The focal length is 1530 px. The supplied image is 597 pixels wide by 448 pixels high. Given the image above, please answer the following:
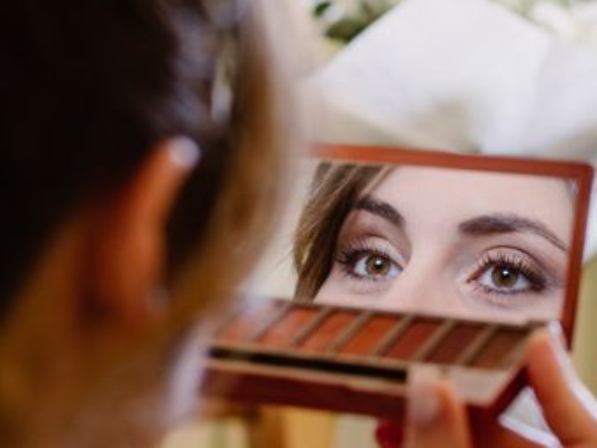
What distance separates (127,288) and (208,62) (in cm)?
9

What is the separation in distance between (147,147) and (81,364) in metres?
0.09

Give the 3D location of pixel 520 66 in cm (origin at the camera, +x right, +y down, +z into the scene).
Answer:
(14, -10, 100)

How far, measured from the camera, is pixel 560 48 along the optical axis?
101 cm

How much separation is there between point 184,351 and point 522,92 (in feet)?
1.50

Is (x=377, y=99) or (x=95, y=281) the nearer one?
(x=95, y=281)

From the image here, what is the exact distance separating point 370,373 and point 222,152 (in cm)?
20

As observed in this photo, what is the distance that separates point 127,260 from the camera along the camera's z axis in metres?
0.51

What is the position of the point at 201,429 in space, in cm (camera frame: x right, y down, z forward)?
(-17, 37, 275)

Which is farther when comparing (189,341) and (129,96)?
(189,341)

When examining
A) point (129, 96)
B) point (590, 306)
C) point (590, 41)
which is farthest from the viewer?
point (590, 306)

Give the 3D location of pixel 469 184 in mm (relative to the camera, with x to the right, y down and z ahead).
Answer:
(99, -23, 892)

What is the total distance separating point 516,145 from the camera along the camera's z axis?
101cm

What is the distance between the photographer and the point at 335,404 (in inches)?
29.5

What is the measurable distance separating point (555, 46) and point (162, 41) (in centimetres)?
54

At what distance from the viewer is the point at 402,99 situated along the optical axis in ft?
3.29

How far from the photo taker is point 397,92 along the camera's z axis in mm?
1004

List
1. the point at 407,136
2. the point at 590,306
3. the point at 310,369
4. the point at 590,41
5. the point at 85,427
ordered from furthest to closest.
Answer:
the point at 590,306, the point at 590,41, the point at 407,136, the point at 310,369, the point at 85,427

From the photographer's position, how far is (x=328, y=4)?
47.5 inches

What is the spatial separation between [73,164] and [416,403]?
8.5 inches

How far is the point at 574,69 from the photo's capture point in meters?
1.01

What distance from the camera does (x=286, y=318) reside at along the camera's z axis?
0.80 m

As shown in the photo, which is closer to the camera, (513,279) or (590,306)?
(513,279)
